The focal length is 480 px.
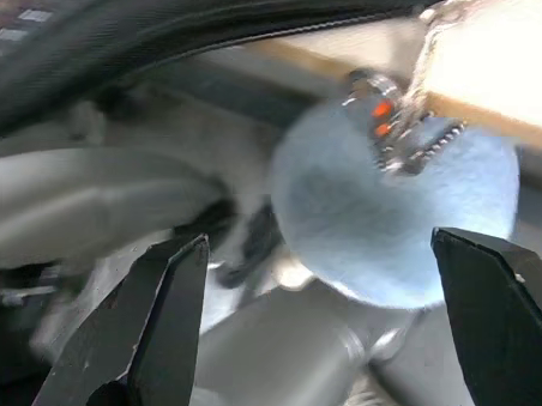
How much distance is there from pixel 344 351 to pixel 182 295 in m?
0.24

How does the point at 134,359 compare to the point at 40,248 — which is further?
the point at 40,248

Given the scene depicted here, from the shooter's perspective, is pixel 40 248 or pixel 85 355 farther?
pixel 40 248

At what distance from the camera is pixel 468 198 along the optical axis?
139 millimetres

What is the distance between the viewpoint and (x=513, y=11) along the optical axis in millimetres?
107

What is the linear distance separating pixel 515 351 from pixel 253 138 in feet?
2.73

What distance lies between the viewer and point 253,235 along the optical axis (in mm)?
788

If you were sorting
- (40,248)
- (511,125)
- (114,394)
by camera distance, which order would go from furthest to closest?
(40,248), (511,125), (114,394)

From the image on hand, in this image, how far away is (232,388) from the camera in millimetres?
244

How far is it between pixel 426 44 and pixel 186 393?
89 mm

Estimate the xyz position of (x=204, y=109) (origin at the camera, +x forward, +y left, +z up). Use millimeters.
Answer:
(925, 131, 184)

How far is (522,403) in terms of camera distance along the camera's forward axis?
7.3 centimetres

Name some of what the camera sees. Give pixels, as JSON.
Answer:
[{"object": "charm", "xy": [398, 207]}]

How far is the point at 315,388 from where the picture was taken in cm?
27.3

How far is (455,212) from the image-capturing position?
13.8 cm

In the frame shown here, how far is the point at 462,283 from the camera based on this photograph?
0.317 ft

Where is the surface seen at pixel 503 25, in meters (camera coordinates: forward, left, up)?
(0.108, -0.053, 0.041)

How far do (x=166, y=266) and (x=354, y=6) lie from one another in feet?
0.23
